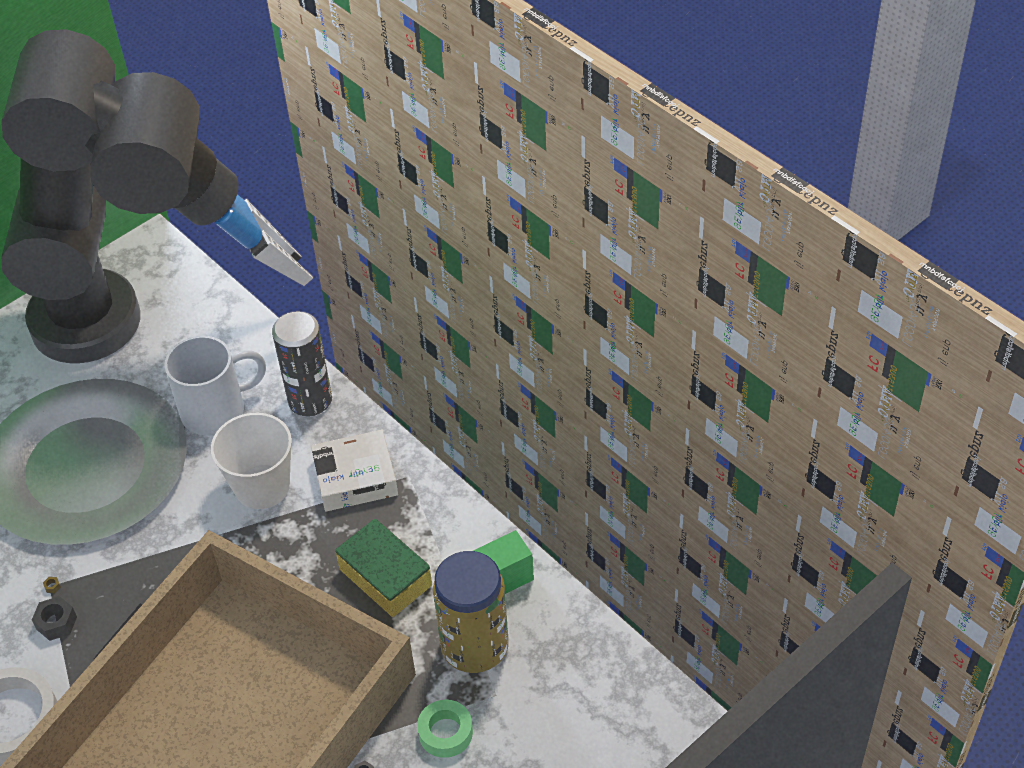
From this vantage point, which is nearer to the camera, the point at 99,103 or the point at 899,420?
the point at 899,420

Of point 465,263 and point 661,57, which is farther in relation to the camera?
point 661,57

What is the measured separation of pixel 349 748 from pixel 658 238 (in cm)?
61.1

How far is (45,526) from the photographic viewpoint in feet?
6.053

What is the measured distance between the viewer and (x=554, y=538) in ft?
7.837

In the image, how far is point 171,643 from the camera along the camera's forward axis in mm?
1751

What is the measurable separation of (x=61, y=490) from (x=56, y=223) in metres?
0.305

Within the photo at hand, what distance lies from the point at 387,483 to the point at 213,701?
310 millimetres

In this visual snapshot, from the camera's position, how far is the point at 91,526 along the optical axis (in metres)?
1.842

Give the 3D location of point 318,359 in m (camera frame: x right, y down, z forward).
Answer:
(-0.221, -0.028, 1.881)

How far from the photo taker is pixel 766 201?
154.9 cm

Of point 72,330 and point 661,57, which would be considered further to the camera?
point 661,57

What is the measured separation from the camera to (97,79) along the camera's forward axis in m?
1.762

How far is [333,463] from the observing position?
186.2 cm

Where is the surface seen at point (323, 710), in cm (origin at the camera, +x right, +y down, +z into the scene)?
(-19.4, 33.6, 169.2)

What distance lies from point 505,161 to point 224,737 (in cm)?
70.9

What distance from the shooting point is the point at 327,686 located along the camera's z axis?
67.32 inches

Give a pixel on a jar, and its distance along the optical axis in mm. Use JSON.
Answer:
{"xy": [471, 611], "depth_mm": 1624}
